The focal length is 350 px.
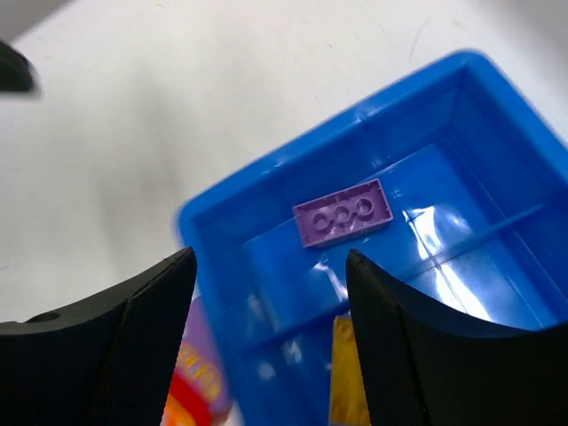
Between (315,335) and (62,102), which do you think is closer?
(315,335)

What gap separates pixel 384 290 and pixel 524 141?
0.426 feet

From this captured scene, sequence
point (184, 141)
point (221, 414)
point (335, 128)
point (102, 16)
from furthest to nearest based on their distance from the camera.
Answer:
point (102, 16) → point (184, 141) → point (221, 414) → point (335, 128)

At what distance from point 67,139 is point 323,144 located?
0.326 m

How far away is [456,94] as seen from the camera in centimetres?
20.5

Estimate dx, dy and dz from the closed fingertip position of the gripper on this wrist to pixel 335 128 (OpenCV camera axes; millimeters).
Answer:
(36, -68, 48)

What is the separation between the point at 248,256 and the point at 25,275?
0.249 m

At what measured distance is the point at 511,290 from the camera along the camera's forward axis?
218mm

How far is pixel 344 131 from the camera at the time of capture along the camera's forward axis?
196 mm

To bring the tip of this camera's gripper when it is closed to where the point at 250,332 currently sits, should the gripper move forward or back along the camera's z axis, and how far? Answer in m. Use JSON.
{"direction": "forward", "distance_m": 0.063}

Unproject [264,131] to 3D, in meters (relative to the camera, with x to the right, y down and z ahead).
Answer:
(-0.017, -0.077, 0.310)

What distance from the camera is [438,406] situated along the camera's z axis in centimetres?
6.5

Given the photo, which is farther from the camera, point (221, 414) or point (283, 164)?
point (221, 414)

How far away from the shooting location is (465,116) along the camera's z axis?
8.32 inches

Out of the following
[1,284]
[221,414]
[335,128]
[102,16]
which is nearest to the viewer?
[335,128]

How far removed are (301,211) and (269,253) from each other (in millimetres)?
44

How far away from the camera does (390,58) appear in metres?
0.293

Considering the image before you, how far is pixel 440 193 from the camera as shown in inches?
9.72

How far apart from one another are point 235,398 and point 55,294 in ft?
0.831

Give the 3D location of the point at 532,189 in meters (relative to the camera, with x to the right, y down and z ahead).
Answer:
(0.132, -0.015, 0.182)

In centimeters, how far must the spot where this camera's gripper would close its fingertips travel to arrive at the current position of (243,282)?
10.1

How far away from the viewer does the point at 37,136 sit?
0.402 m

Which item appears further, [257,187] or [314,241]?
[314,241]

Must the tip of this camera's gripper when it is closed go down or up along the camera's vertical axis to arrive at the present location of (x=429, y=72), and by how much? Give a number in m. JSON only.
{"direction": "up", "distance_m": 0.097}

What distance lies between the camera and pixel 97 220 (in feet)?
1.117

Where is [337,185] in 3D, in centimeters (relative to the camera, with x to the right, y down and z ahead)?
(3.9, -2.4, 25.3)

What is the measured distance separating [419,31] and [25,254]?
0.436 metres
